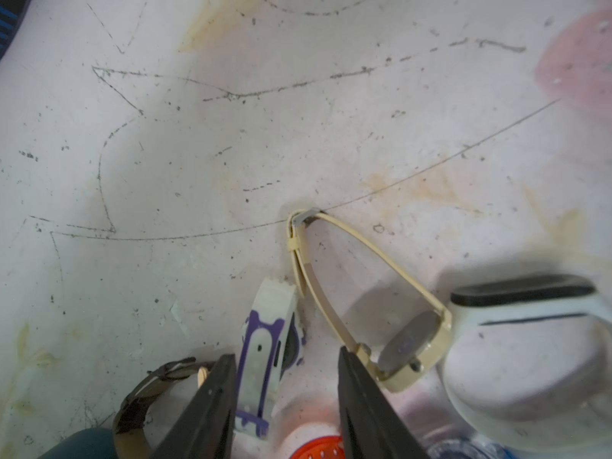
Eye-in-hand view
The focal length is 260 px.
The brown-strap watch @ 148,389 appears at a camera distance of 13.7 centimetres.
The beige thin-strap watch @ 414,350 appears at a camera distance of 9.8 centimetres.
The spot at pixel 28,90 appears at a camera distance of 16.5 centimetres.
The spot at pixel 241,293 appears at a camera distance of 14.2 centimetres.
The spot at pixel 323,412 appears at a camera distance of 13.6 centimetres.
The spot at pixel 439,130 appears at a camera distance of 12.1 centimetres.
